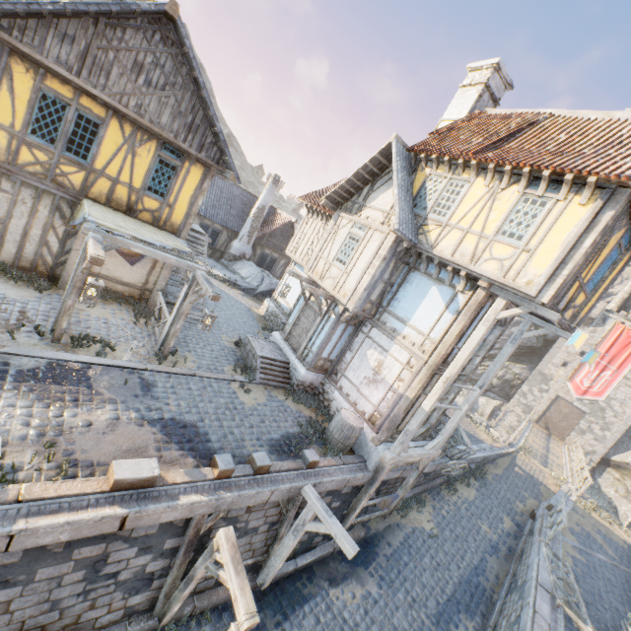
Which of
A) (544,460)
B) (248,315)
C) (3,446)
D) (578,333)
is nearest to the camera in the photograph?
(3,446)

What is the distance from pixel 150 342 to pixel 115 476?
5640 millimetres

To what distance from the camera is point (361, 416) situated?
36.6ft

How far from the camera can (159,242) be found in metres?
9.62

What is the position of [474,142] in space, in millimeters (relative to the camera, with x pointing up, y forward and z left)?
(5789, 10555, -5327)

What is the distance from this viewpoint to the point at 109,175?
9945mm

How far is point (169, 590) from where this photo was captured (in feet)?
21.8

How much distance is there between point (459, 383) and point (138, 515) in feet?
34.2

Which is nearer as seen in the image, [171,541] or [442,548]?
[171,541]

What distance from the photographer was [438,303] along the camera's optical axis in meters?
10.2

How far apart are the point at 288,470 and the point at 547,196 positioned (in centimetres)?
974

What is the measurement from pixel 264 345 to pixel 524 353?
3832 centimetres

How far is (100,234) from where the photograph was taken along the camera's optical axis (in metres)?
7.91

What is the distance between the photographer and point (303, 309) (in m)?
13.7

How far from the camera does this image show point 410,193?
36.6 ft

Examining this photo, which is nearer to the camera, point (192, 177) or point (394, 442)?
point (394, 442)

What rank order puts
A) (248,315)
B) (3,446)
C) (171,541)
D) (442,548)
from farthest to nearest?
(248,315) > (442,548) > (171,541) > (3,446)

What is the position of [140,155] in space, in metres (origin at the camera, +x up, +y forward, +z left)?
(5.14, 10.12, 5.61)

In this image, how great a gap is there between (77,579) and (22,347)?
16.5ft

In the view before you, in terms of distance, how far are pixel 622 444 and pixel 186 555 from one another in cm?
4310

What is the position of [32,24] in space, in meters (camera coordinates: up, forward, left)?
(7.03, 7.61, 6.84)

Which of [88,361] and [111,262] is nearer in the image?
[88,361]

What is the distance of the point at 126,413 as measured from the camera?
286 inches
